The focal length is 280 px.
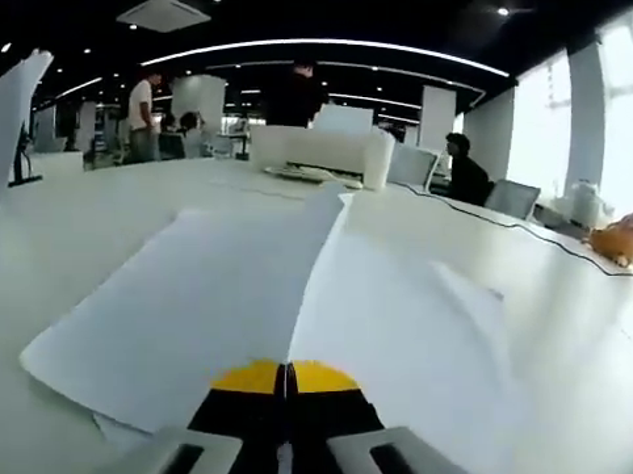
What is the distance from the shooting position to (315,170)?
796 mm

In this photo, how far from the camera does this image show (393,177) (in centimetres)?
170.8

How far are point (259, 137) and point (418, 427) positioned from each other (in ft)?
2.693

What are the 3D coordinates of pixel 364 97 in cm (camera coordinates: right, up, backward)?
(112.3, 305.0, -550.5)

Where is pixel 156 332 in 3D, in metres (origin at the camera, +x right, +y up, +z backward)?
(-0.084, -0.052, -0.123)

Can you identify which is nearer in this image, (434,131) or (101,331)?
(101,331)

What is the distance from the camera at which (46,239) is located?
18.3 centimetres

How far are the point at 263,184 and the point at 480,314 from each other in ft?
1.767

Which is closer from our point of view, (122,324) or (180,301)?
(122,324)

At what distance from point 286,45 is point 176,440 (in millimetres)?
5246

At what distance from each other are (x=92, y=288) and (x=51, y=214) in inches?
9.55

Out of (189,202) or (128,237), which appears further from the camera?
(189,202)

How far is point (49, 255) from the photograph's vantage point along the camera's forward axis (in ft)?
0.524

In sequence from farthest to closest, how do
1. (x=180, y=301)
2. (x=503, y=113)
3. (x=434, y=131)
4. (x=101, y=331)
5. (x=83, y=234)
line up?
(x=434, y=131) → (x=503, y=113) → (x=83, y=234) → (x=180, y=301) → (x=101, y=331)

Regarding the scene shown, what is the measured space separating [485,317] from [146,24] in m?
4.206

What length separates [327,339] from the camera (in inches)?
5.83

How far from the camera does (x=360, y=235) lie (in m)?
0.346

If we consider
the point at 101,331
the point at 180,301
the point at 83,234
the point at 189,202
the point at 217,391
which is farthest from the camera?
the point at 189,202

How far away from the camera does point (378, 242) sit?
33.6 centimetres

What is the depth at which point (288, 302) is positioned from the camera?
0.178m

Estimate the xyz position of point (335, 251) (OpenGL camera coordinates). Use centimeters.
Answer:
(2.0, -1.5, -28.2)

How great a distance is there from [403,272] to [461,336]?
101mm

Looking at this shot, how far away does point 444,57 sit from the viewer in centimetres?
311.3
